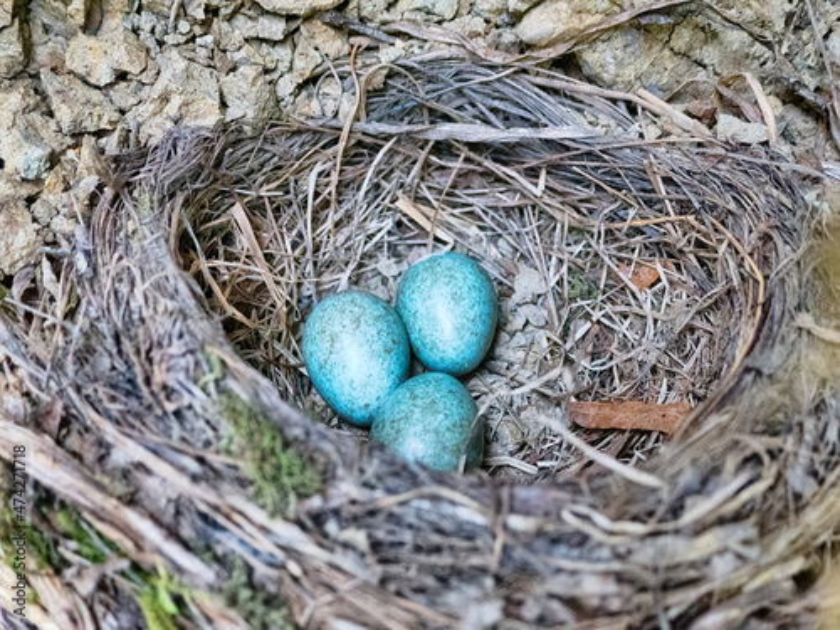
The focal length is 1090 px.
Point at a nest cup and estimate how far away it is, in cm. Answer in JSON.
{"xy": [528, 217], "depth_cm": 24.9}
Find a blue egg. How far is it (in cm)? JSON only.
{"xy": [355, 353], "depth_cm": 22.4}
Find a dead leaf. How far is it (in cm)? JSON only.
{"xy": [629, 415], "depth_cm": 22.5}
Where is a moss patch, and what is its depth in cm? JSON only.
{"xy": [267, 457], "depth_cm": 18.4}
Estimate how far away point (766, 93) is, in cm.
24.3
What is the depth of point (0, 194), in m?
0.218
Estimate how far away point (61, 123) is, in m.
0.224
